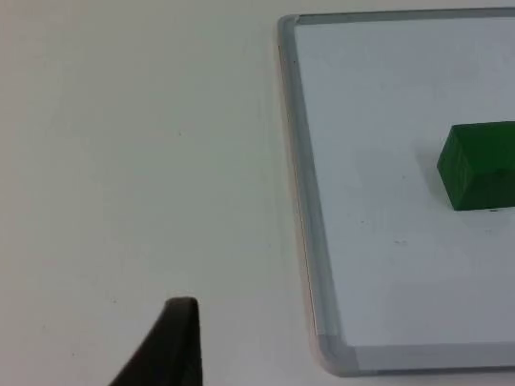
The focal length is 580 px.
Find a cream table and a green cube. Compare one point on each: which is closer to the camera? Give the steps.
Cream table: at (96, 130), depth ~ 53.0 cm
Green cube: at (479, 167), depth ~ 42.1 cm
Comparison: 42.1 < 53.0
Closer to the camera: green cube
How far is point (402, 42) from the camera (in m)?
0.599
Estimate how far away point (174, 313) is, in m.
0.110
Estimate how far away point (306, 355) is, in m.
0.391
